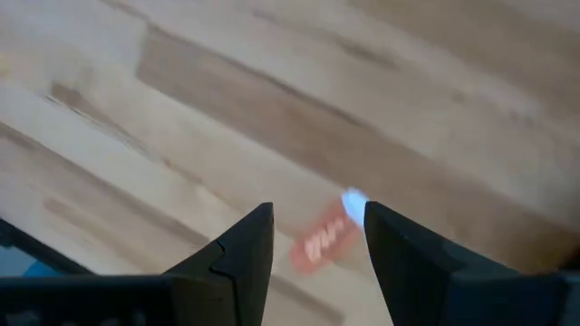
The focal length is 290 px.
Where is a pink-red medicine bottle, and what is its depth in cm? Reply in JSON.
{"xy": [324, 239], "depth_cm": 21.0}
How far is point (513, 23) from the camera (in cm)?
15.3
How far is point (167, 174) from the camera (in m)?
0.223
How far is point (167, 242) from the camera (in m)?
0.240
